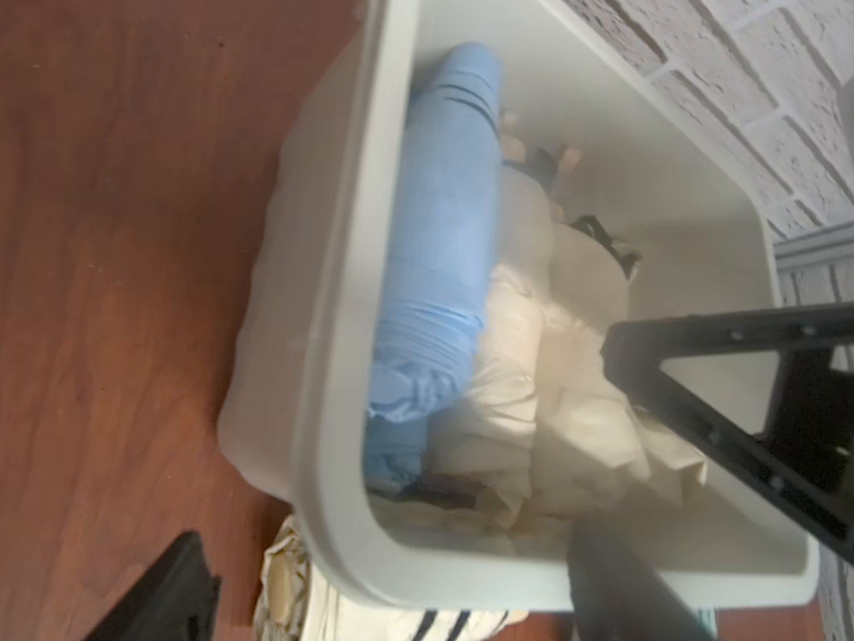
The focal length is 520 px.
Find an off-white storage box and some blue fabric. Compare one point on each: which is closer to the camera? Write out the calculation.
Off-white storage box: at (665, 191), depth ≈ 33.2 cm
Blue fabric: at (443, 226), depth ≈ 16.6 cm
Compare the depths: 16.6 < 33.2
Closer: blue fabric
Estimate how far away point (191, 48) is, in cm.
27.9
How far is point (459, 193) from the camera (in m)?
0.176
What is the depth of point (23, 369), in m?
0.204
